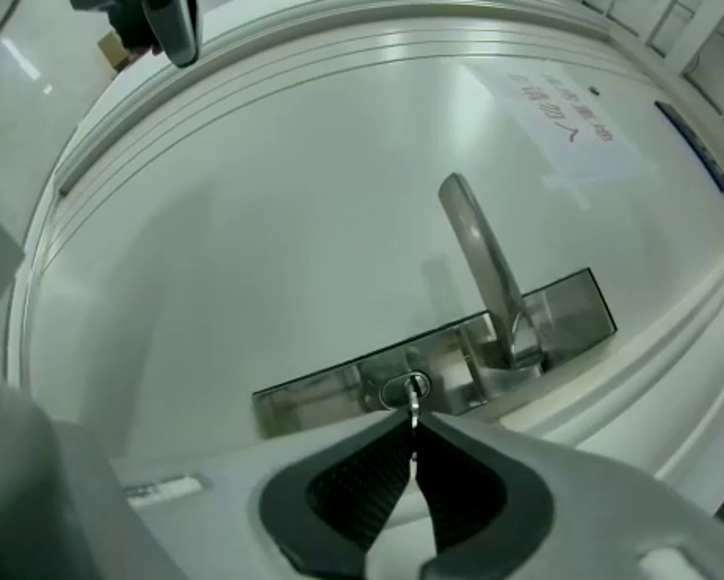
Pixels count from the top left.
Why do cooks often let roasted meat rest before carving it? Resting helps the meat hold on to more of its juices when it is cut.
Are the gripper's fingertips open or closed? Closed, or nearly so
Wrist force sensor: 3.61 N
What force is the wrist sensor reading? 3.61 N
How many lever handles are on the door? One
Give me the direct distance from the lock cylinder at (395, 394) to point (367, 127). Round it. 29 centimetres
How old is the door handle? The photo can't show how old the handle is.
